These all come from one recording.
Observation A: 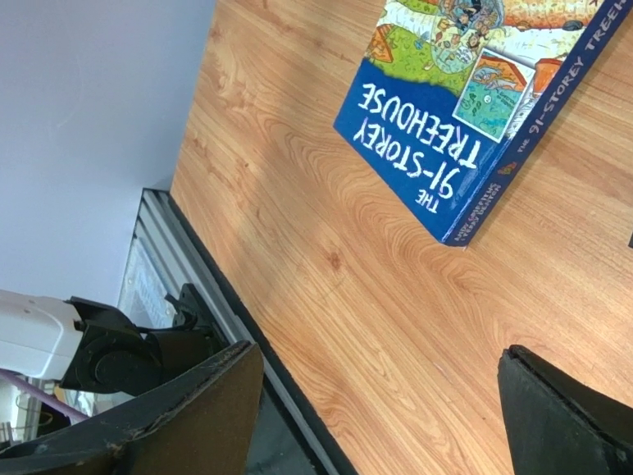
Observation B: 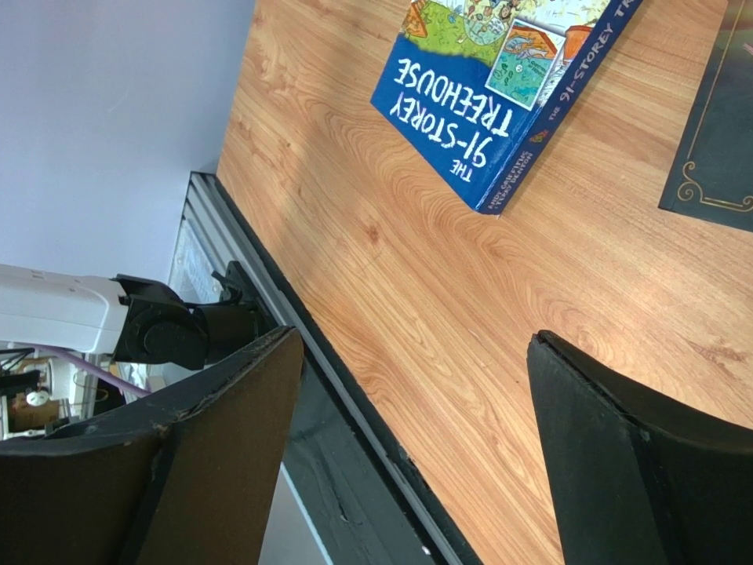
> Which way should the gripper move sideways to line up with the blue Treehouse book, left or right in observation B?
right
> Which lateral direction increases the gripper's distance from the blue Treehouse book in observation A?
left
